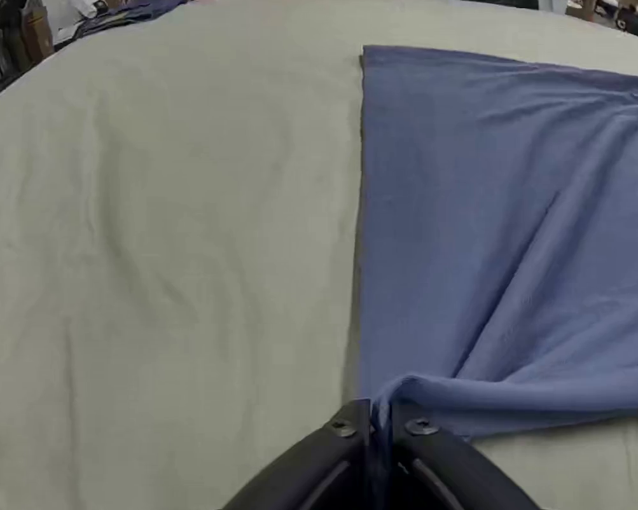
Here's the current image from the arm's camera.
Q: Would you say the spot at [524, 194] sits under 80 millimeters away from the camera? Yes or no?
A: no
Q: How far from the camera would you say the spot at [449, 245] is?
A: The scene depth at the spot at [449, 245] is 175 millimeters.
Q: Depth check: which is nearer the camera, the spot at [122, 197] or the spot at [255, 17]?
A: The spot at [122, 197] and the spot at [255, 17] differ in depth, and the closer of them is the spot at [122, 197].
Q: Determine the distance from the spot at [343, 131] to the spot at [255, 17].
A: Straight-line distance, the spot at [343, 131] to the spot at [255, 17]: 513 millimeters.
